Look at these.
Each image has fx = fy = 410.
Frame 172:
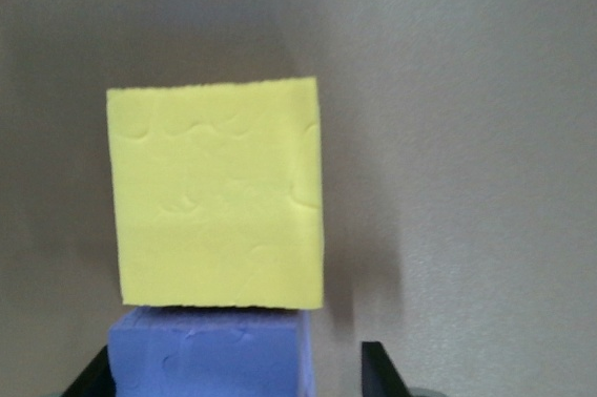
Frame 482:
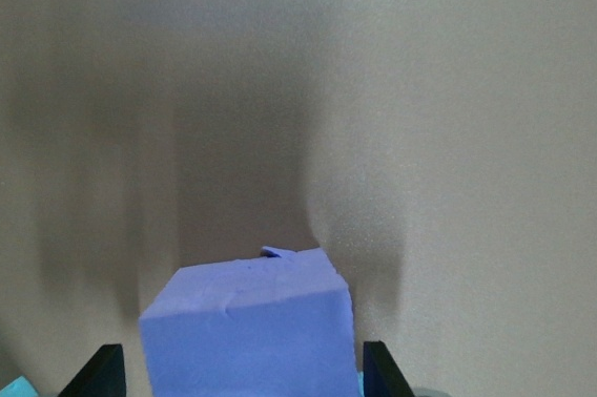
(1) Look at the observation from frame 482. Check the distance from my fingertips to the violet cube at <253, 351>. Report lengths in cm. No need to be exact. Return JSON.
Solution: {"value_cm": 5}
